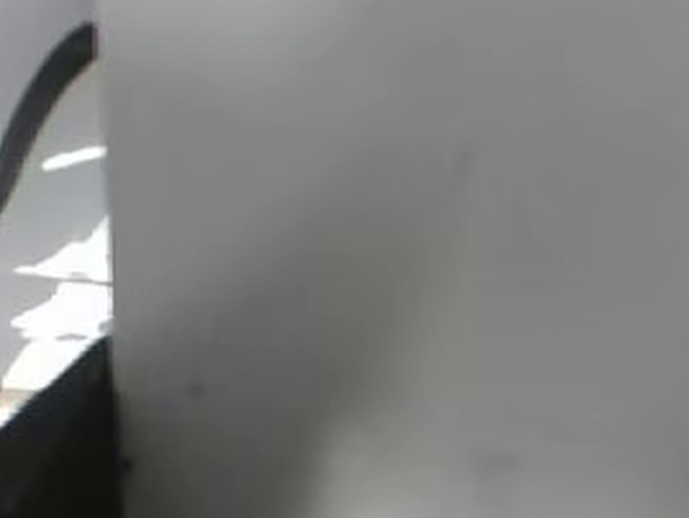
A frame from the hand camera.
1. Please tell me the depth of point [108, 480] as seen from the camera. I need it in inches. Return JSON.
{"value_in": 4.1}
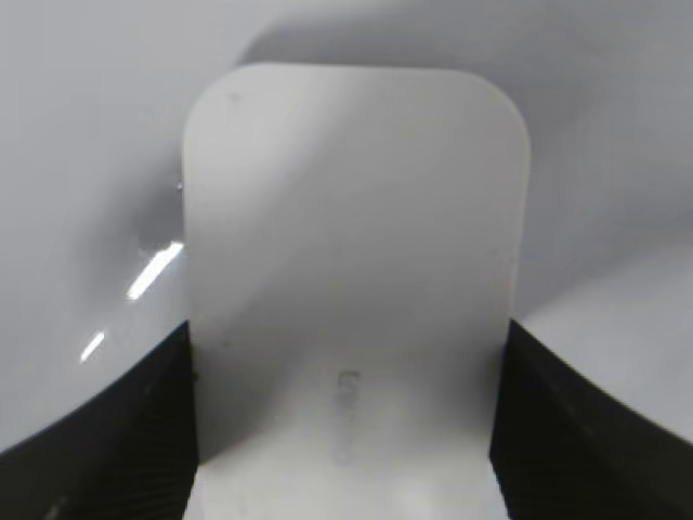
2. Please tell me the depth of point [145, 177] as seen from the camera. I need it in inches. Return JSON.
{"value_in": 5.1}
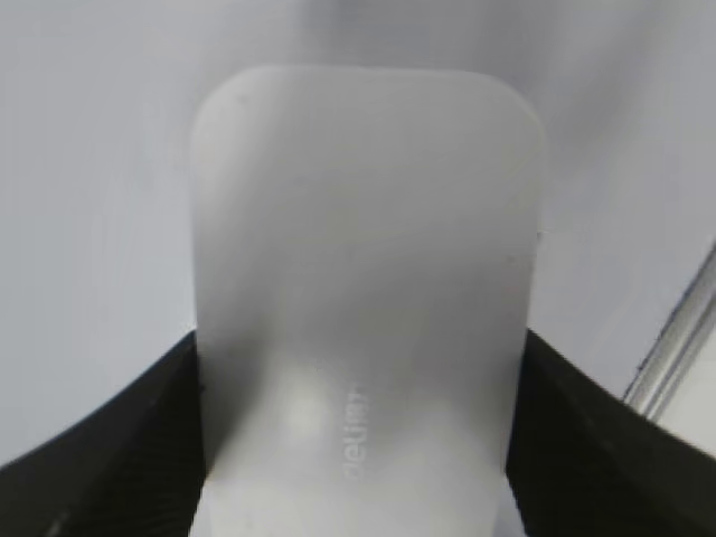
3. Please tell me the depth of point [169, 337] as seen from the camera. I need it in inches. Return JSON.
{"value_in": 8.8}
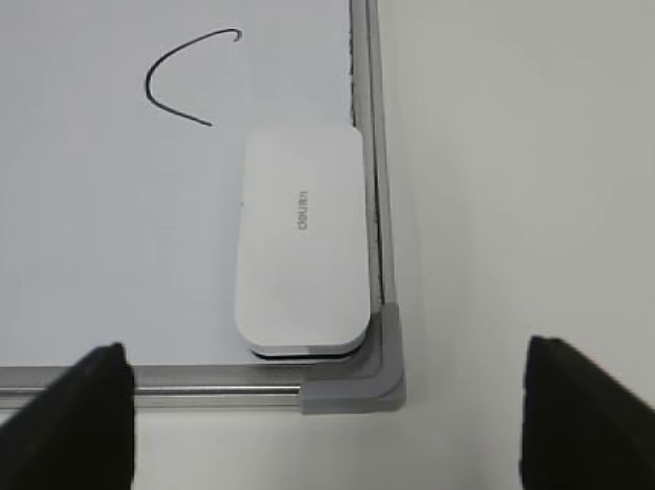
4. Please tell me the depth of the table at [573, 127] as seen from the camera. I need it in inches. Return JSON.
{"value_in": 16.8}
